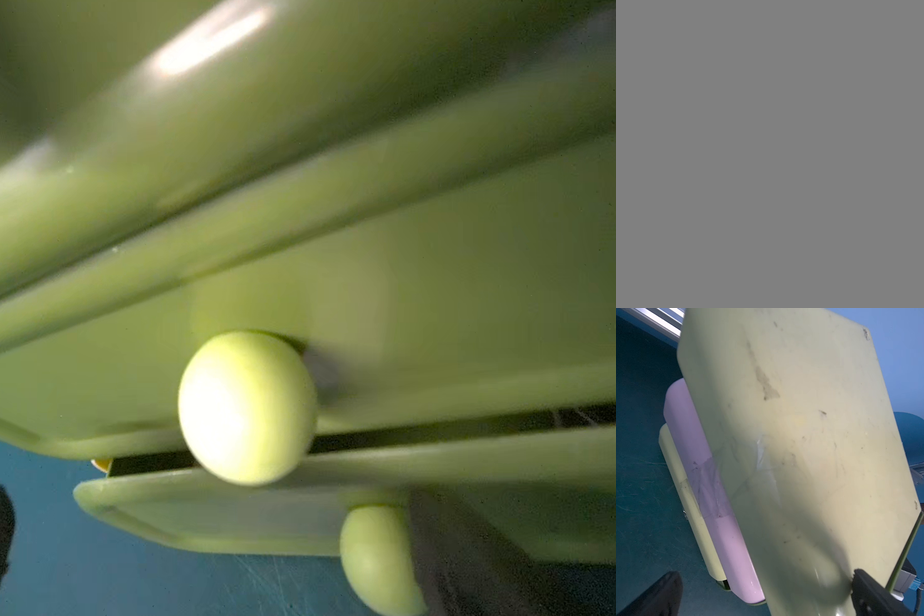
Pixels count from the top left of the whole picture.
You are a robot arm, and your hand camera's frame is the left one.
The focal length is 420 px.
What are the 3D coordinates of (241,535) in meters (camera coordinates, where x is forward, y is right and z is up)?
(0.147, -0.023, -0.072)

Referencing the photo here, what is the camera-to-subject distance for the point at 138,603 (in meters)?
0.182

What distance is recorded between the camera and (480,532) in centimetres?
9.1

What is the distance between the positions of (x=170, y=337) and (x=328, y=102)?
0.149 feet

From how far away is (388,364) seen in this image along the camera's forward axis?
77 millimetres

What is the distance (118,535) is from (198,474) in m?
0.140

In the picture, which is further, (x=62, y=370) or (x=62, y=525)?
(x=62, y=525)

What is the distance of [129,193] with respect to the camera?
0.143 ft

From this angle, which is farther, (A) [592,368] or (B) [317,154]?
(A) [592,368]

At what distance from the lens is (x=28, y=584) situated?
0.679 feet

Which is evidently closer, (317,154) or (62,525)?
(317,154)

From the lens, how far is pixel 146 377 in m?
0.080

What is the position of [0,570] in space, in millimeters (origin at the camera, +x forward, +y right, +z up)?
(84, -68, -56)

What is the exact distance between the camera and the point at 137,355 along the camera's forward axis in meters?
0.075

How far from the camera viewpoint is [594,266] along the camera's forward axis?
0.061 m

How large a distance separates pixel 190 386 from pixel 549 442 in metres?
0.063

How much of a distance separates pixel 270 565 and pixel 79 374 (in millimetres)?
127

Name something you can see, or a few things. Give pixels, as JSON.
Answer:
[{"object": "bottom drawer", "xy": [214, 520]}]
